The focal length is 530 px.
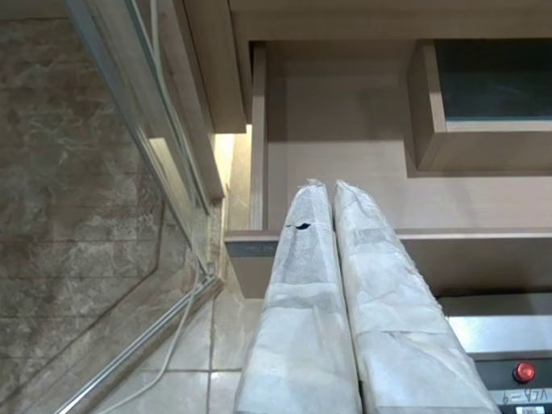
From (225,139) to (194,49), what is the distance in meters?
0.29

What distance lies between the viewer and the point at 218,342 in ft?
3.25

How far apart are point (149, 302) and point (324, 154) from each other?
446mm

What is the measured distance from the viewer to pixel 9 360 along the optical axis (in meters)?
0.96

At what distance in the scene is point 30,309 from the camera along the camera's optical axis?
1.00 metres

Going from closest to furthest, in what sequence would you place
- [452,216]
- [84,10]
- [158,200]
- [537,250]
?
[84,10]
[537,250]
[452,216]
[158,200]

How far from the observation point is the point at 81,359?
0.96m

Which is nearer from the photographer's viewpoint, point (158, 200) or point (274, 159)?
point (274, 159)

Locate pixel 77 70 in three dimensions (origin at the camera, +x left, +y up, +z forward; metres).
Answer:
(0.479, 0.327, 1.270)

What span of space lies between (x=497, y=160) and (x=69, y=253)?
825 mm

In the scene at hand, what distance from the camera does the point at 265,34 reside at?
2.494ft

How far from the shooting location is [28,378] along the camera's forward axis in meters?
0.95

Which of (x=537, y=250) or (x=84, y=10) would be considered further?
(x=537, y=250)

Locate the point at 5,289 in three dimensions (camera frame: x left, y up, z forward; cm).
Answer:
(53.6, -16.5, 102.1)

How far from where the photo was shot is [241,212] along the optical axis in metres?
1.11

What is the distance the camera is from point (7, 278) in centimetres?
103.2

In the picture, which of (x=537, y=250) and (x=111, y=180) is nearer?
(x=537, y=250)

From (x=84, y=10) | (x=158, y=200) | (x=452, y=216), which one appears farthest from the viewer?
(x=158, y=200)

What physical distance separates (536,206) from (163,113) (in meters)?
0.60

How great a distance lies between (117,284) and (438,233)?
0.67 metres

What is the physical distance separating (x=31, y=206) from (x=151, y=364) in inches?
17.08

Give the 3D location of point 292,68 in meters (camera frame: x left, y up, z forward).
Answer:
(-0.028, 0.246, 0.939)

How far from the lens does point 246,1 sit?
27.12 inches
